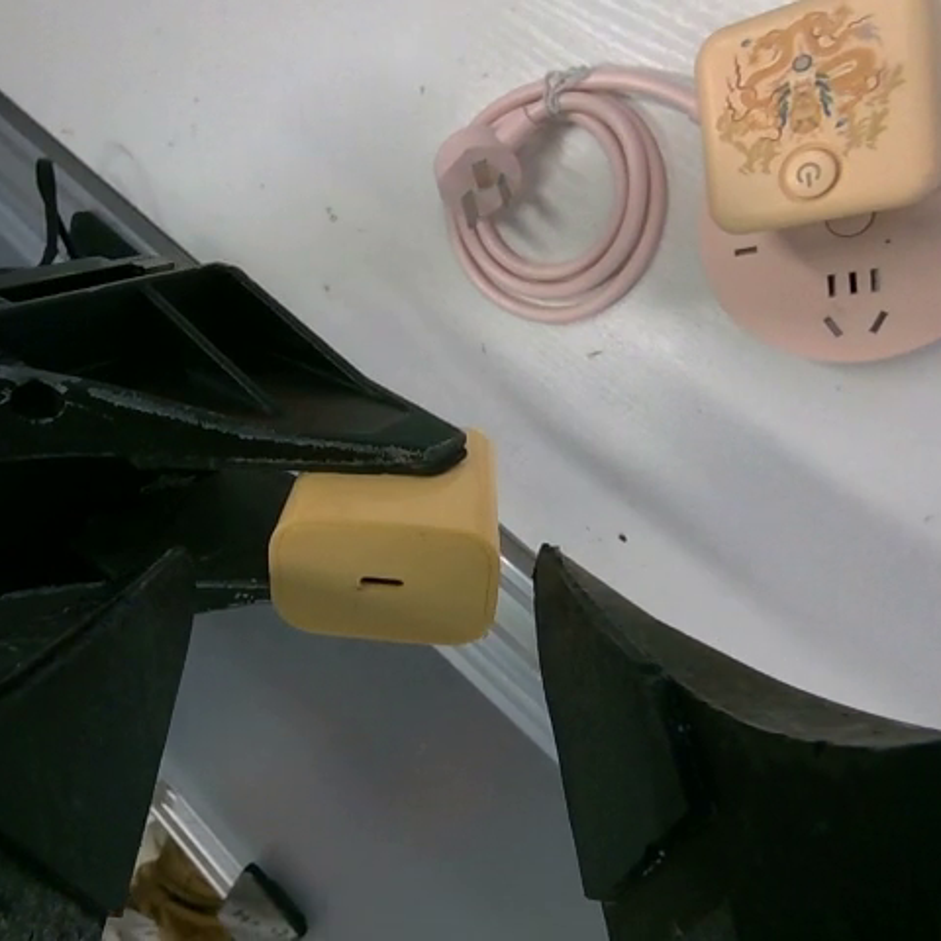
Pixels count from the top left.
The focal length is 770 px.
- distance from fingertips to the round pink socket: 0.213 m
